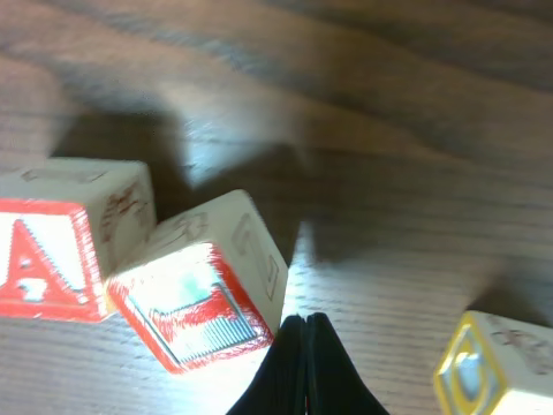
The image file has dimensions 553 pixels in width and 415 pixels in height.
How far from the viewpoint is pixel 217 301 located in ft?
0.275

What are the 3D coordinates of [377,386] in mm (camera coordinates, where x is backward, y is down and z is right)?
(-127, 62, 35)

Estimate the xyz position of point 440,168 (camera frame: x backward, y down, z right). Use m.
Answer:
(-0.096, -0.010, 0.043)

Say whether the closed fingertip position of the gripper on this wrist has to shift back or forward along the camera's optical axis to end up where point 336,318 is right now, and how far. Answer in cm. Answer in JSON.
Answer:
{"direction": "forward", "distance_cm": 2.3}

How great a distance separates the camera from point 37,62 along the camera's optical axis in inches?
3.88

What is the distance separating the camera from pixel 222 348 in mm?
89

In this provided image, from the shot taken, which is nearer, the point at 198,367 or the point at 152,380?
the point at 198,367

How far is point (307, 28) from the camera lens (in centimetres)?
8.7

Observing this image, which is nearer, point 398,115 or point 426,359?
point 398,115

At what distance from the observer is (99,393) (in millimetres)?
144

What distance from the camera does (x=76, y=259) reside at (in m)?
0.083

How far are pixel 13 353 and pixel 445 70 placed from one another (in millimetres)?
169

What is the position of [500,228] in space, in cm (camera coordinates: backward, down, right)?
(-10.0, 0.6, 6.3)

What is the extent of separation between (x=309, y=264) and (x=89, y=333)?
0.082 meters

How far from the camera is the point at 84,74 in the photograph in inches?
3.87

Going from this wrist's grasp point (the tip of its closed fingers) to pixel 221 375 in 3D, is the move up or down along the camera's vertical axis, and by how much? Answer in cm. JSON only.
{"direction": "down", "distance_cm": 2.5}

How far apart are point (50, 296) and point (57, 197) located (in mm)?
25

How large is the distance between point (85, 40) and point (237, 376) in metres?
0.113

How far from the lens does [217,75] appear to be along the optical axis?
9.4cm

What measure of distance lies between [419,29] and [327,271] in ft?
0.227

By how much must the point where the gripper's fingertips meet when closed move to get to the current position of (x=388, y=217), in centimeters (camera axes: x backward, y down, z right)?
(-0.8, -3.2, 2.5)

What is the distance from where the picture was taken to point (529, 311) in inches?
4.30

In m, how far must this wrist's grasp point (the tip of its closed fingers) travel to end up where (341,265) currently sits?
0.027

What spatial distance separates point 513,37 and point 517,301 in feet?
0.246

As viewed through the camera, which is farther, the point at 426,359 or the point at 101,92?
the point at 426,359
